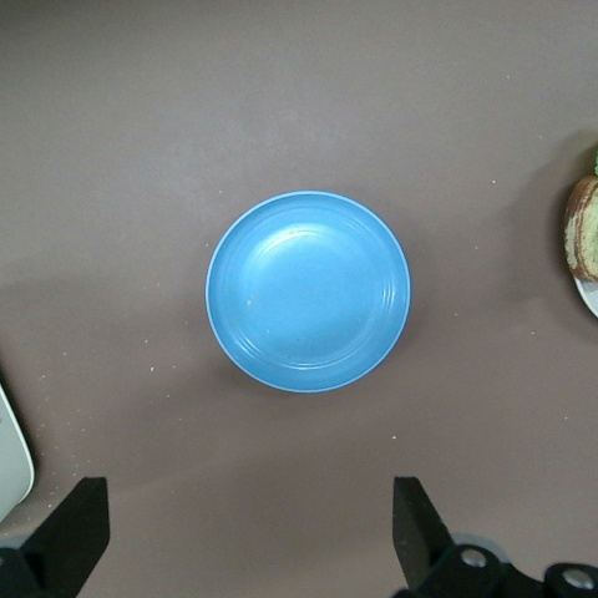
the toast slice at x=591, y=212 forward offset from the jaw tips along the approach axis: 0.283 meters.
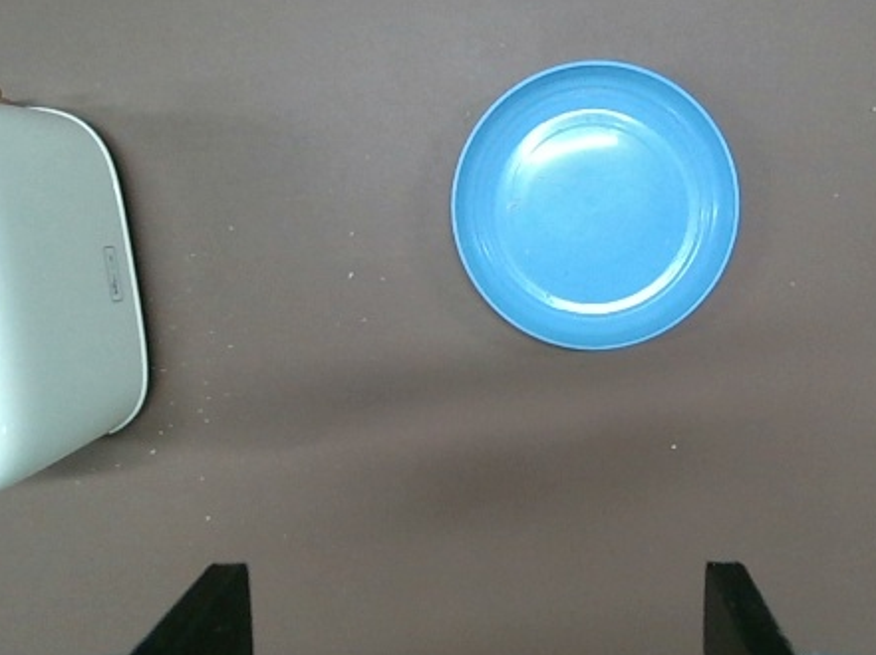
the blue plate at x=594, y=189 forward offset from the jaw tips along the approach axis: 0.388 meters.
